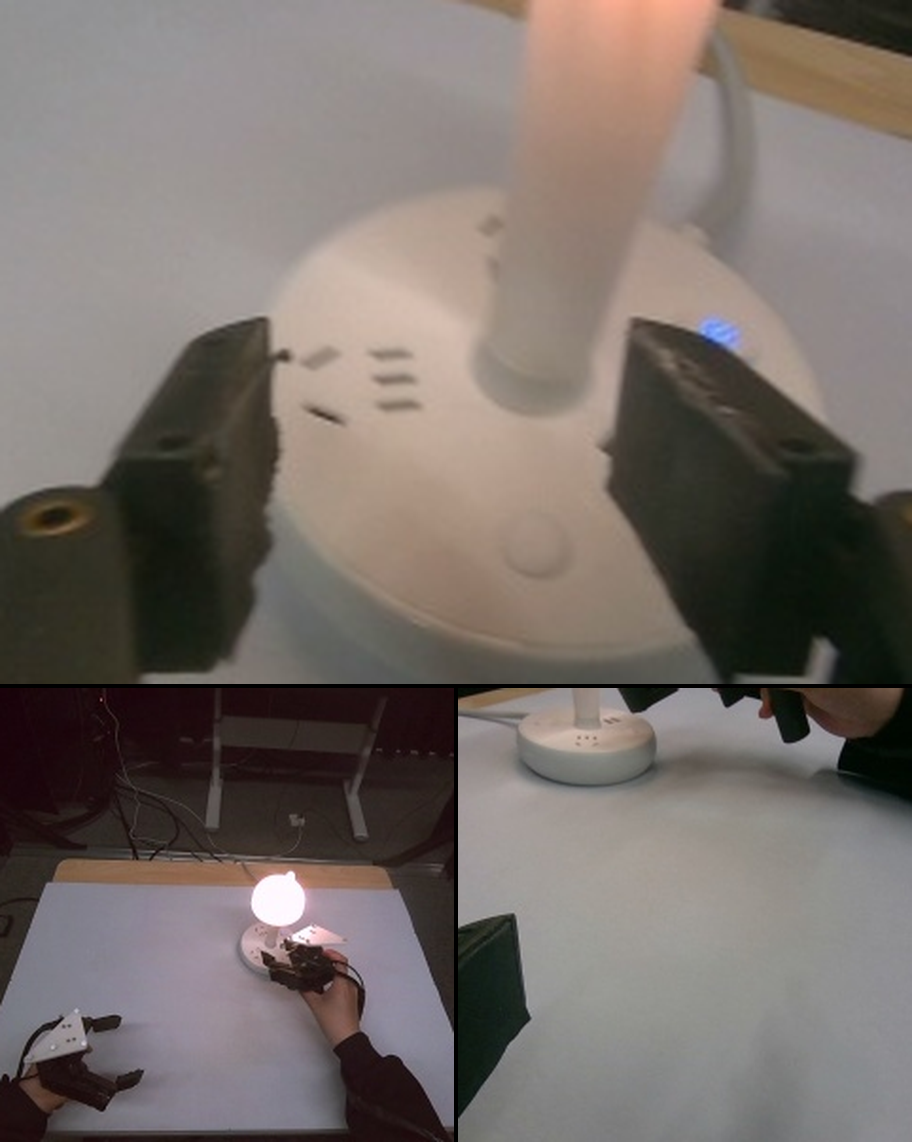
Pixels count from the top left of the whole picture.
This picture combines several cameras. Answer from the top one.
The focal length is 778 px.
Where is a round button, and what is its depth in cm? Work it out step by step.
Location: (539, 547)
Edge pixels: (523, 514), (548, 574)
Size in pixels = √((548 - 523)² + (574 - 514)²) = 65 px
Actual size ≈ 1.1 cm
Depth = focal length · actual size / size in pixels = 778 · 1.1 / 65 = 13.2 cm
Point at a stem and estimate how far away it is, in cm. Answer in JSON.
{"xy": [585, 183], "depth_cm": 11.1}
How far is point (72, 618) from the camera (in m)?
0.056
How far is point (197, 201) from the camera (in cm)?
23.4
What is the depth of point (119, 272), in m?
0.214
